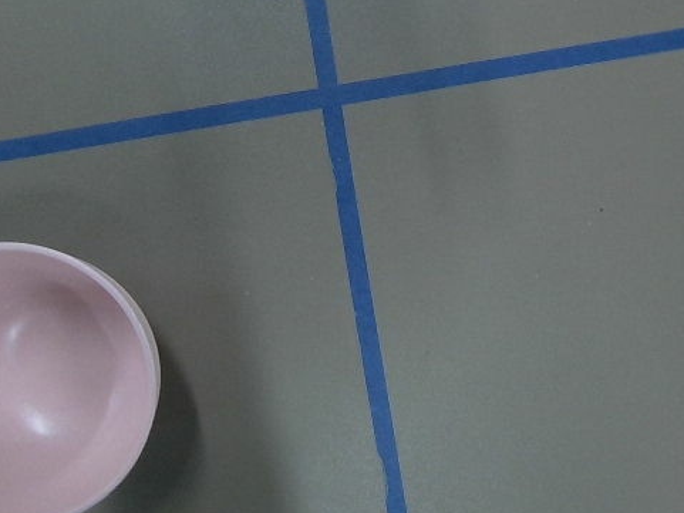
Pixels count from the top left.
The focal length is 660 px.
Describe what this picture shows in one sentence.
A pink bowl sits partly in view at the left on a grey surface marked with crossing blue lines.

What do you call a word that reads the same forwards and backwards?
A palindrome

If you stretched a string from the spot at (x=147, y=233) straight to the spot at (x=460, y=374), how long would it be, in centimeters? Format: JSON
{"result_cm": 17.4}

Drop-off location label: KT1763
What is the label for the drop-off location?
KT1763

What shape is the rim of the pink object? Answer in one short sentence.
The rim is rounded, though part of it is cut off by the photo's edge.

Looking at this photo, what's the depth of the bowl at (x=20, y=385), in centimeters? Format: JSON
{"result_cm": 32.6}

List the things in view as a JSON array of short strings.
["pink bowl", "blue lines", "grey surface"]

In three-dimensional space, how far apart are the bowl at (x=20, y=385) and the spot at (x=37, y=292), in centimeters? Format: JSON
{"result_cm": 5.0}

